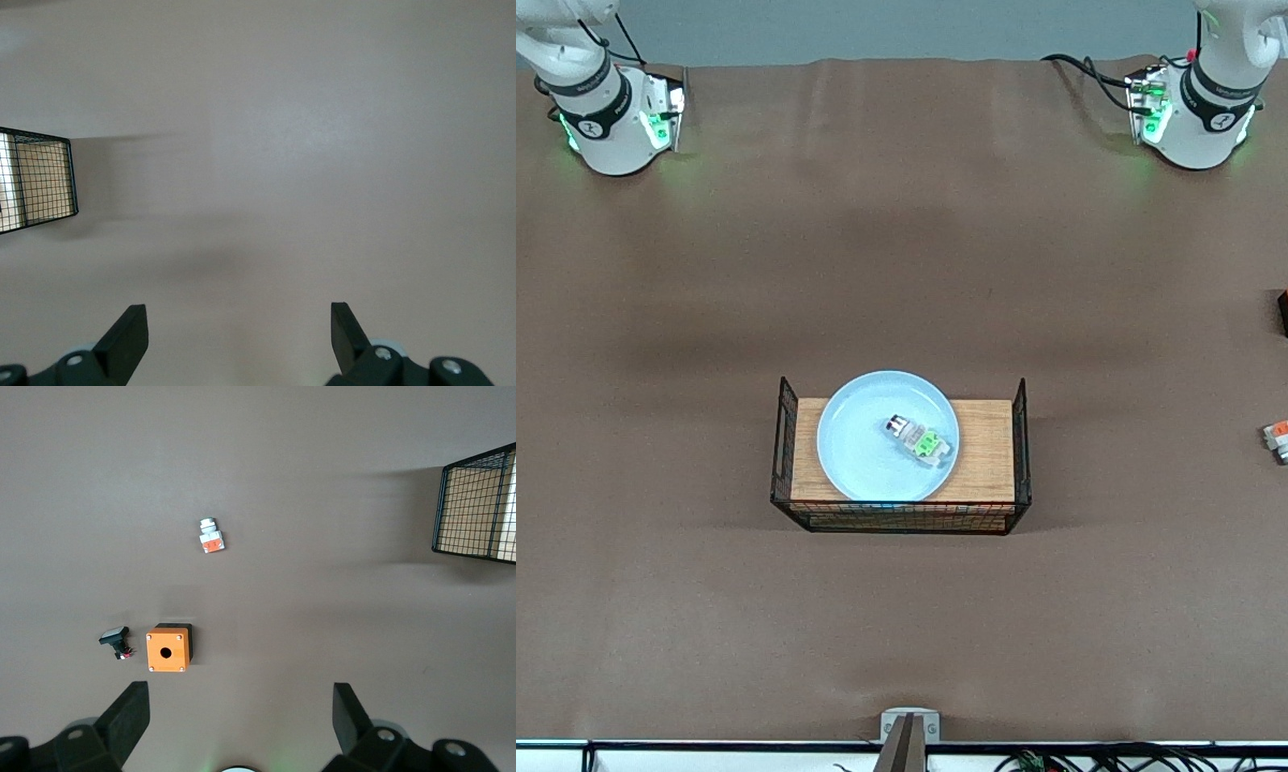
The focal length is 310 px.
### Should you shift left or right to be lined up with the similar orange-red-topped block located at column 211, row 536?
The answer is left.

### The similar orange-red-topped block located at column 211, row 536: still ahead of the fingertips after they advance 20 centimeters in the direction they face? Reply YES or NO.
YES

